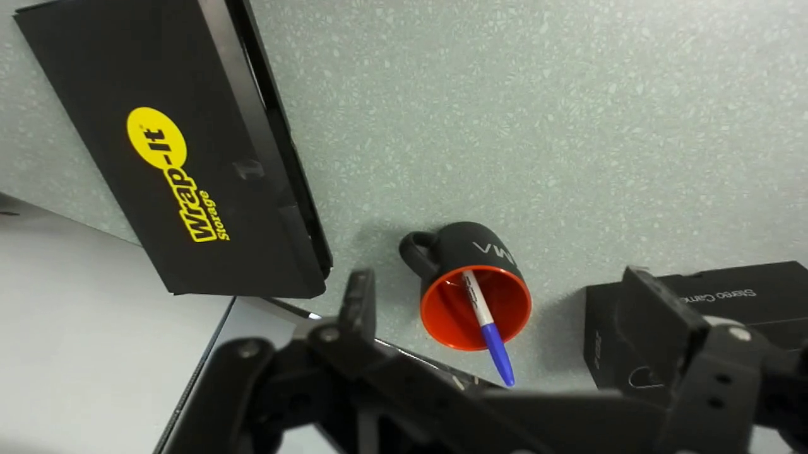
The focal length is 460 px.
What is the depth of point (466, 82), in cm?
36.7
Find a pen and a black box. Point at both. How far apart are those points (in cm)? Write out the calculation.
Pen: at (492, 338), depth ≈ 38.1 cm
Black box: at (155, 65), depth ≈ 30.8 cm
Offset in the image plane ≈ 31.0 cm
Depth offset = 38.1 − 30.8 = 7.3 cm
Distance = √(offset in the image plane² + depth offset²) = √(31.0² + 7.3²) = 31.8 cm
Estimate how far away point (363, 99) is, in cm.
37.4
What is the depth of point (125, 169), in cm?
36.7
